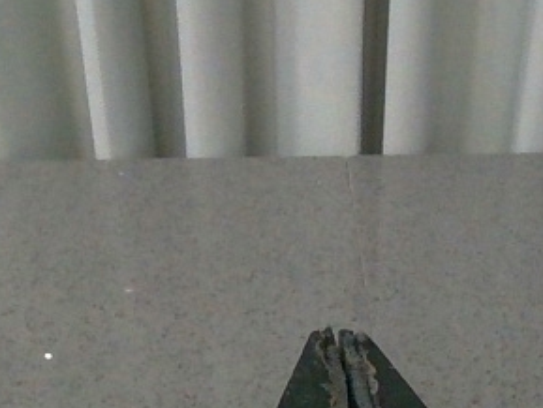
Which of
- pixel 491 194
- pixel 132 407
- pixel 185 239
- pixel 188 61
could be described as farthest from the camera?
pixel 188 61

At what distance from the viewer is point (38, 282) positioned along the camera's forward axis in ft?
1.650

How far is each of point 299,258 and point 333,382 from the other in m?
0.440

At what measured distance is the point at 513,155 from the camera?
66.8 centimetres

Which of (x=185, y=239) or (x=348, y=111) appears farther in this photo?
(x=348, y=111)

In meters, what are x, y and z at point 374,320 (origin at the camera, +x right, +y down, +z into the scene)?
(0.063, 0.071, 0.462)

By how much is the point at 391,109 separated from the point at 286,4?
130mm

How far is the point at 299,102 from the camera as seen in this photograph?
26.34 inches

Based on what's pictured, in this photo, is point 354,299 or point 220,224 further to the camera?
point 220,224

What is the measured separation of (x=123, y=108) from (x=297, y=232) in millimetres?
216

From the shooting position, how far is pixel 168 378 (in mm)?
419

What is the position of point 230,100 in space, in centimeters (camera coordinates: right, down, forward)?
(-3.7, -9.2, 66.5)

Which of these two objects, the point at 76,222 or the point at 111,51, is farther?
the point at 111,51

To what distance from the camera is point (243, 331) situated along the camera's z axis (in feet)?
1.491

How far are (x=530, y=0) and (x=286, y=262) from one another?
12.13 inches

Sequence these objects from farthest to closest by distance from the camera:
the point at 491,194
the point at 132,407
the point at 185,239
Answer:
1. the point at 491,194
2. the point at 185,239
3. the point at 132,407

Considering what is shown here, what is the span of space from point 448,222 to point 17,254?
1.038 feet

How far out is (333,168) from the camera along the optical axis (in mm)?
645

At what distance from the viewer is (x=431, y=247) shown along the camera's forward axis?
0.535m

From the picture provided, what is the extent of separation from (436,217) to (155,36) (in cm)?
29.0

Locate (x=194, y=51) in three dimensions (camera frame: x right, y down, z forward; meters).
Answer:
(-0.066, -0.131, 0.637)

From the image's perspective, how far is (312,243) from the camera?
542mm

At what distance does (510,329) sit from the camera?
45.4 centimetres
